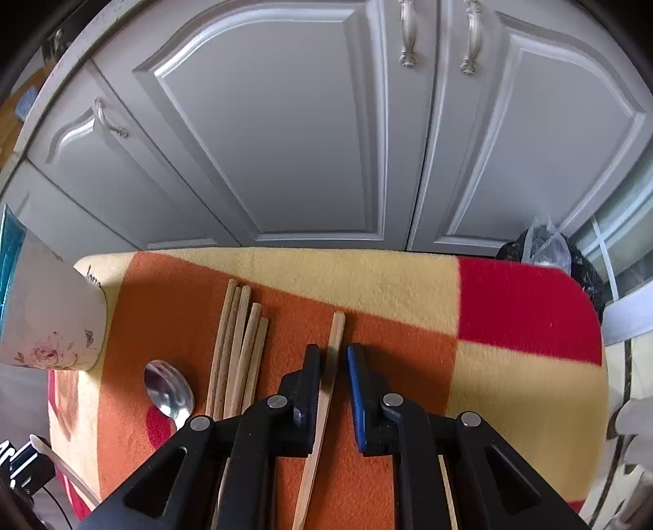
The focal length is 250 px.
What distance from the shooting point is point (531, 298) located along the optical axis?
0.115 metres

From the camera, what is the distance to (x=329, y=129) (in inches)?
11.84

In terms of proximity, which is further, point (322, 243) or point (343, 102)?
point (322, 243)

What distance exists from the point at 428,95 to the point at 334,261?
266mm

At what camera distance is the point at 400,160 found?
343mm

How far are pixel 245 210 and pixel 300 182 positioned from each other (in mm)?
162

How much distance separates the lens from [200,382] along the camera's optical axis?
0.132 meters

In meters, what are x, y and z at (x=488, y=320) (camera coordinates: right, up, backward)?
(0.087, -0.017, -0.117)

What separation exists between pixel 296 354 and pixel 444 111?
332mm

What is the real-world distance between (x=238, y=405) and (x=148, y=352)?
88 millimetres

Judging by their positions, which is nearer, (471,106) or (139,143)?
(471,106)

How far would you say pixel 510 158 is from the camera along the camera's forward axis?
27.7 centimetres

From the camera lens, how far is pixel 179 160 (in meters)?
0.352

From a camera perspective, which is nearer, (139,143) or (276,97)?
(276,97)

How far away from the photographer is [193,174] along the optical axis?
0.393 metres

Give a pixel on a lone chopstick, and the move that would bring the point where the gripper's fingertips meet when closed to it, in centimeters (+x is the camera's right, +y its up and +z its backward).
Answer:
(333, 343), offset (0.1, 1.0, 0.5)

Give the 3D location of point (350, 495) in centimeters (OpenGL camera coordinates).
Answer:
(1.1, -10.7, -9.8)

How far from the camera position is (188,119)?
26.9 centimetres
